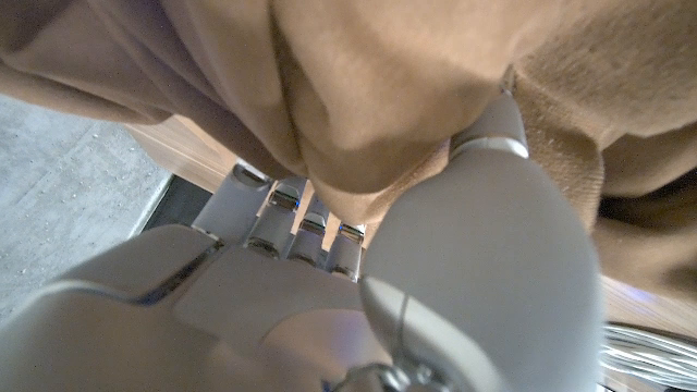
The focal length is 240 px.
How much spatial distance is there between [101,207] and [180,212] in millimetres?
147

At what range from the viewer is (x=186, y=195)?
588 mm

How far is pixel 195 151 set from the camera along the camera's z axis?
1.206ft

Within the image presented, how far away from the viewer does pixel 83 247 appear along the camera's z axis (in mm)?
456

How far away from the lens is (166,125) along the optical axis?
32.7 centimetres

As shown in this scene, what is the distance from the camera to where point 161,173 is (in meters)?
0.552

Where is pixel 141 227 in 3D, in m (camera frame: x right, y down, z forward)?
(-0.486, 0.056, 0.579)

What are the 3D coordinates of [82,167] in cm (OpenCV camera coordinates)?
(-41.2, -5.0, 38.1)

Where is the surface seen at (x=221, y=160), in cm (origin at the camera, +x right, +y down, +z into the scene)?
(-17.8, -5.6, 35.2)

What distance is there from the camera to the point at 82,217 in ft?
1.383

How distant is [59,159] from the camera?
1.147 feet

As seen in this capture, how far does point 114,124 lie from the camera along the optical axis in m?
0.394

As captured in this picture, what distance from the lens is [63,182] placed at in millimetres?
367
